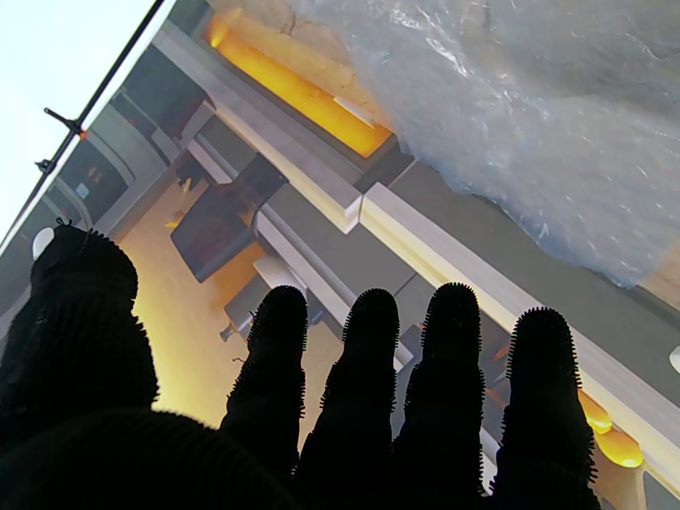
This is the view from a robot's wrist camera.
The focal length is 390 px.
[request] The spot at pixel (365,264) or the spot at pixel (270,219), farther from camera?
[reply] The spot at pixel (270,219)
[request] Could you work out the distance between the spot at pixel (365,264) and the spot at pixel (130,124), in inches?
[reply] ~33.4 inches
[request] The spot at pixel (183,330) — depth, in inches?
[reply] ~27.6 inches
